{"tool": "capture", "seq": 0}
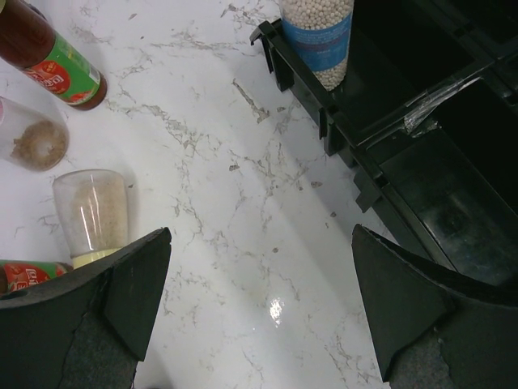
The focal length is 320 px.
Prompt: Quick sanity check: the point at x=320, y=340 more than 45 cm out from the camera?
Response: nope

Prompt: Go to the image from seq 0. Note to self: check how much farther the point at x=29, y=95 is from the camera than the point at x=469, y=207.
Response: 11.0 cm

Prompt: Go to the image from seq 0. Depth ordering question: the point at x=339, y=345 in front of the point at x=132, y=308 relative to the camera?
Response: nope

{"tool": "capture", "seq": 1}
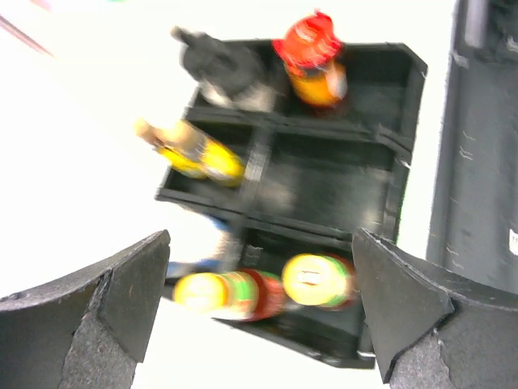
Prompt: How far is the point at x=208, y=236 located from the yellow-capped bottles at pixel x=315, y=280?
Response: 18.0 cm

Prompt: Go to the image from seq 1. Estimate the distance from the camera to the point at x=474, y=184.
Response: 37.4 cm

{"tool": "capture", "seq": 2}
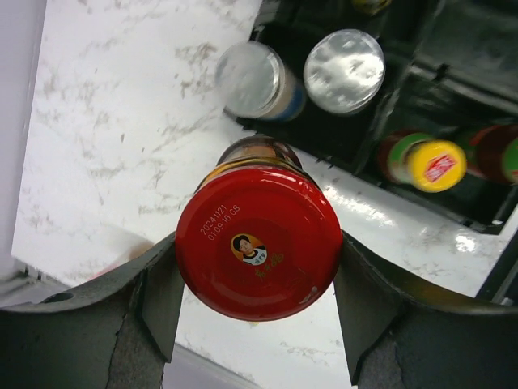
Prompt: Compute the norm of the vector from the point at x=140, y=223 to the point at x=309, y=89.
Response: 36.1 cm

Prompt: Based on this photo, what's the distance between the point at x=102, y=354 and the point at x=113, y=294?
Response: 1.3 cm

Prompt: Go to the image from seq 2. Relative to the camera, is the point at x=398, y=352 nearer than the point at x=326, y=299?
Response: yep

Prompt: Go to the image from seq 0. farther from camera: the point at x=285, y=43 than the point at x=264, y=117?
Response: nope

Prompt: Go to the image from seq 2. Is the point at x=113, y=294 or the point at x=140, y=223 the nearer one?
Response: the point at x=113, y=294

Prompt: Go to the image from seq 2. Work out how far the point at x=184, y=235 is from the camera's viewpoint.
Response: 12.1 cm

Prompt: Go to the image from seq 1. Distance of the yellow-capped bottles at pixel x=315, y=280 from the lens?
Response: 21.5 cm

